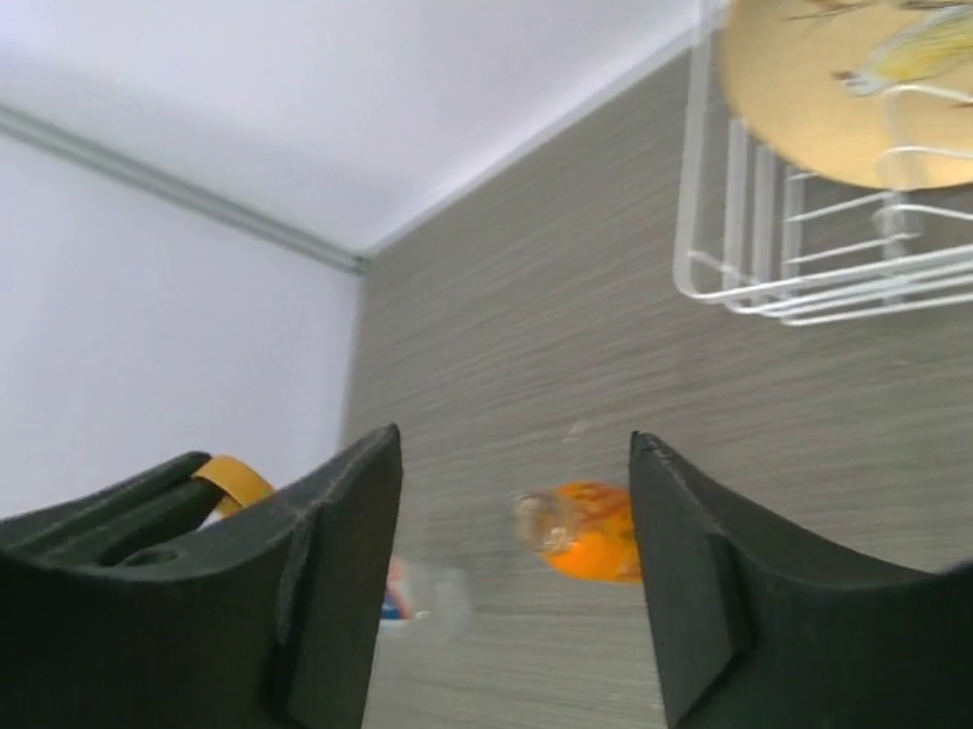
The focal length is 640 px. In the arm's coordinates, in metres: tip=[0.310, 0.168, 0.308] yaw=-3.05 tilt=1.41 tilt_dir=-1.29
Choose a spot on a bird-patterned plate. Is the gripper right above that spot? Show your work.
Bird-patterned plate: at (816, 51)
Where the gripper would land: (954, 575)
Gap right in the image ≈ 0.042 m, ignoring height (the point only appears left of the landing spot because of the viewpoint)
Gap up in the image ≈ 0.228 m
Image right, in the arm's axes = (cos(yaw), sin(yaw)) = (cos(-3.05), sin(-3.05)) = (-0.996, -0.091)
Image up, in the arm's axes = (-sin(yaw), cos(yaw)) = (0.091, -0.996)
Move = gap right × image right + gap up × image up = 0.042 × (-0.996, -0.091) + 0.228 × (0.091, -0.996) = (-0.021, -0.231) m
New position = tip + move = (0.310, 0.168) + (-0.021, -0.231) = (0.289, -0.063) m
Distance to move = √((-0.021)² + (-0.231)²) = 0.232 m
Lined up (within 0.02 m)? 0.232 ≥ 0.02, so no
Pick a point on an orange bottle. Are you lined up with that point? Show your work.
Orange bottle: at (577, 523)
Where the gripper would land: (954, 575)
Gap right in the image ≈ -0.160 m
Gap up in the image ≈ 0.037 m
Image right, in the arm's axes = (cos(yaw), sin(yaw)) = (cos(-3.05), sin(-3.05)) = (-0.996, -0.091)
Image up, in the arm's axes = (-sin(yaw), cos(yaw)) = (0.091, -0.996)
Move = gap right × image right + gap up × image up = -0.160 × (-0.996, -0.091) + 0.037 × (0.091, -0.996) = (0.163, -0.022) m
New position = tip + move = (0.310, 0.168) + (0.163, -0.022) = (0.473, 0.146) m
Distance to move = √(0.163² + (-0.022)²) = 0.164 m
Lined up (within 0.02 m)? 0.164 ≥ 0.02, so no
